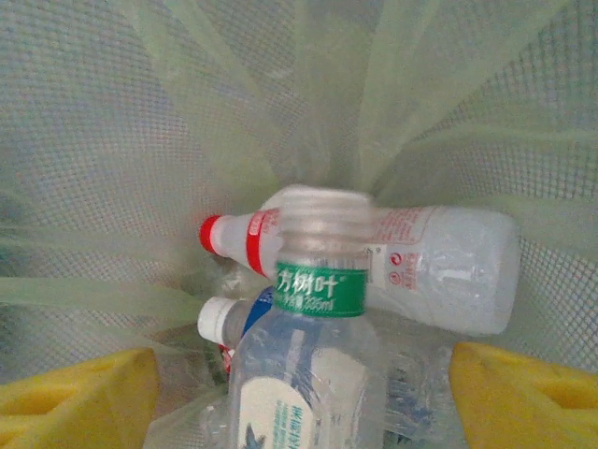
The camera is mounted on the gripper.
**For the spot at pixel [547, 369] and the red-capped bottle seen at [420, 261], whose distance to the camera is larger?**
The red-capped bottle seen at [420, 261].

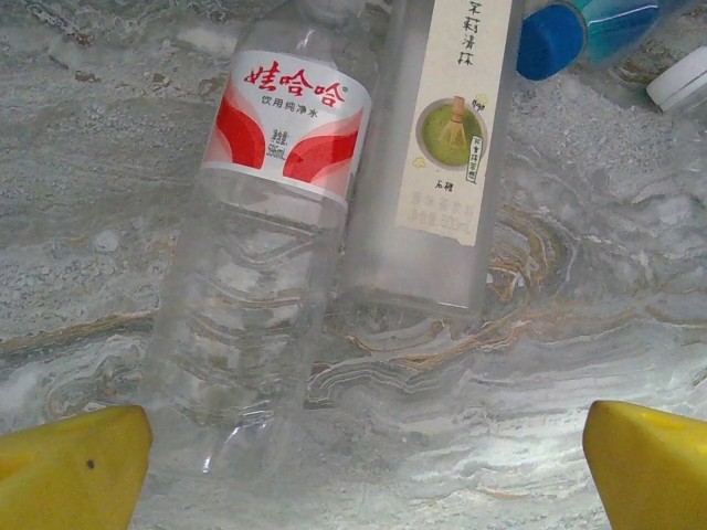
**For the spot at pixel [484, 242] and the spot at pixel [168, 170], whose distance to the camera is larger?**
The spot at pixel [168, 170].

